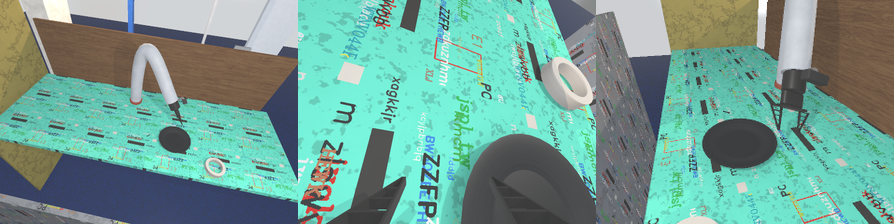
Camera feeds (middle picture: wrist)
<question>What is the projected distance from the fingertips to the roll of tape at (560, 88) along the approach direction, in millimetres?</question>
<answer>172 mm.</answer>
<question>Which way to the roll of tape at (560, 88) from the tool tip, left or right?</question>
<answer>Right.</answer>
